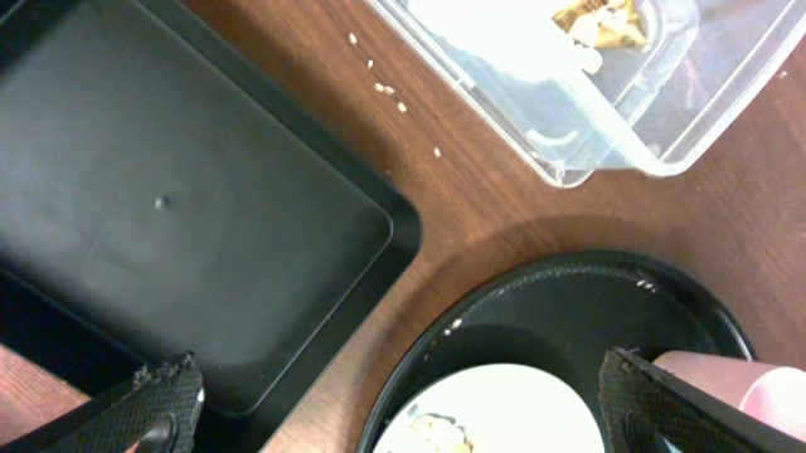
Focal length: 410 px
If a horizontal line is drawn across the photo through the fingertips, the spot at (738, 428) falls below it.
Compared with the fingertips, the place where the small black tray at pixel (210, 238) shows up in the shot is higher.
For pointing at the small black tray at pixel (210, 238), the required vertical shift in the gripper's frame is down.
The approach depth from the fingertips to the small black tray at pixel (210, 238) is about 154mm.
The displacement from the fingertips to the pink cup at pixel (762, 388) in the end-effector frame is 237mm to the right, 141mm down and 123mm forward.
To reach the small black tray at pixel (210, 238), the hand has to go left.
